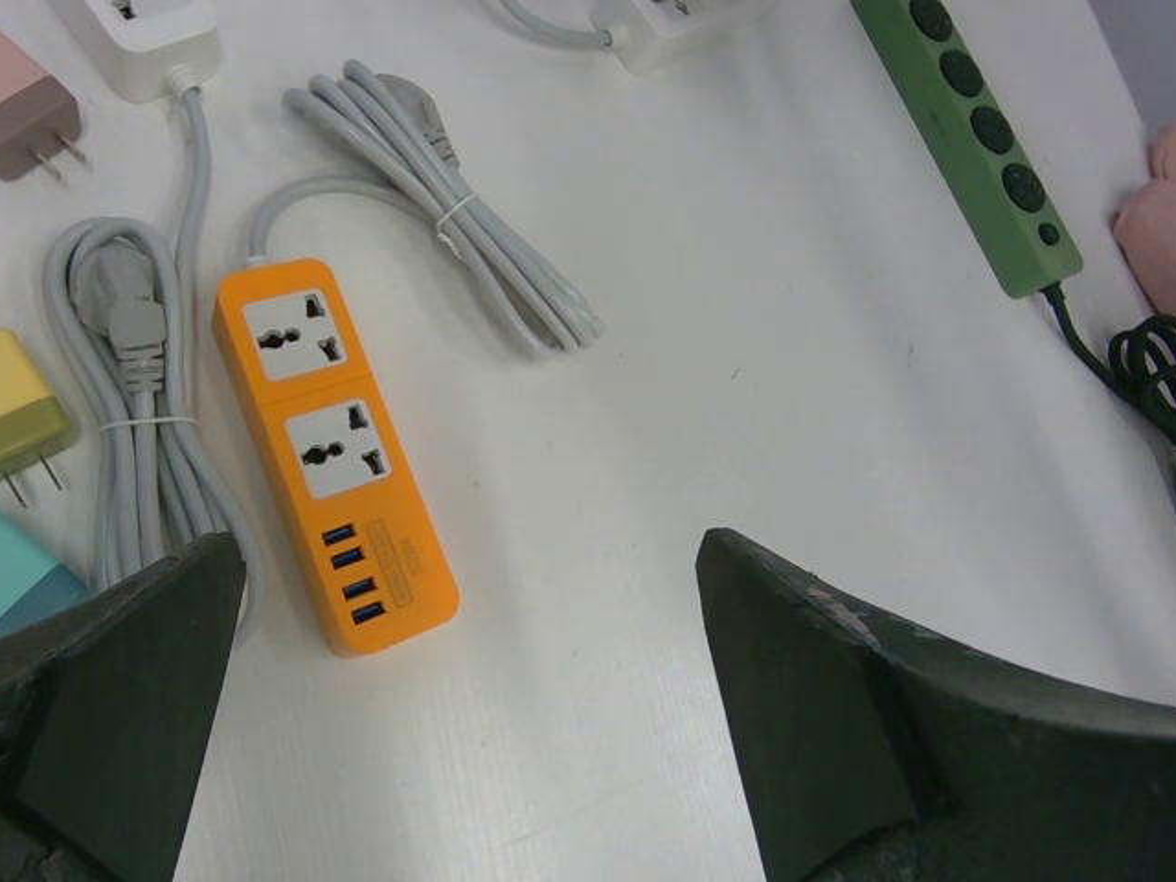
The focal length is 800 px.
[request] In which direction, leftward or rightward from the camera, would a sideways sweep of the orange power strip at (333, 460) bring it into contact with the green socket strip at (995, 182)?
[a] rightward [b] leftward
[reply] a
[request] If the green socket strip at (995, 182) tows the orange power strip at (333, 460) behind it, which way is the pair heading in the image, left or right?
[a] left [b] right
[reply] b
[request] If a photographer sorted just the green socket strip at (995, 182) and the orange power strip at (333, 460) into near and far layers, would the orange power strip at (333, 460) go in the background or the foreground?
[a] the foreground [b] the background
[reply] a
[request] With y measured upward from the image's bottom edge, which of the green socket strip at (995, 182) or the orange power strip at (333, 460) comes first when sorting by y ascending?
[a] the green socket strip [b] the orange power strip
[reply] b
